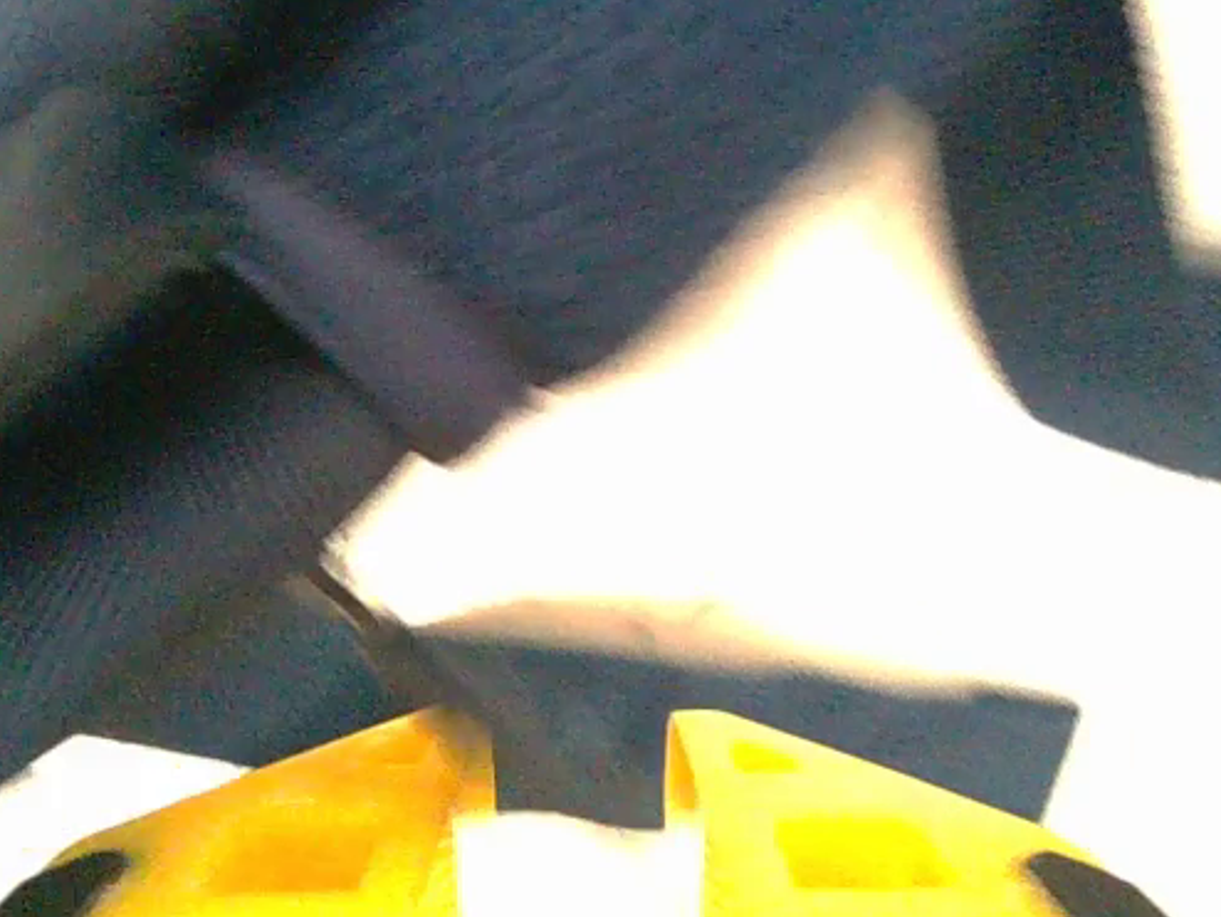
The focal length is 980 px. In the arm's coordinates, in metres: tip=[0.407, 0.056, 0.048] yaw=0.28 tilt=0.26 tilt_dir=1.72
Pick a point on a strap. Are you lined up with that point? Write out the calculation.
Strap: pixel (1187, 371)
Where the gripper would land: (571, 580)
Error right in the picture ≈ 0.079 m
Error up in the picture ≈ 0.029 m
Picture right, in the arm's axes = (cos(yaw), sin(yaw)) = (cos(0.28), sin(0.28)) = (0.961, 0.276)
Picture up, in the arm's axes = (-sin(yaw), cos(yaw)) = (-0.276, 0.961)
Move = error right × picture right + error up × picture up = 0.079 × (0.961, 0.276) + 0.029 × (-0.276, 0.961) = (0.068, 0.050) m
Goal = tip + move = (0.407, 0.056) + (0.068, 0.050) = (0.475, 0.106) m
Distance to move = √(0.068² + 0.050²) = 0.084 m
Lined up (within 0.02 m)? 0.084 ≥ 0.02, so no
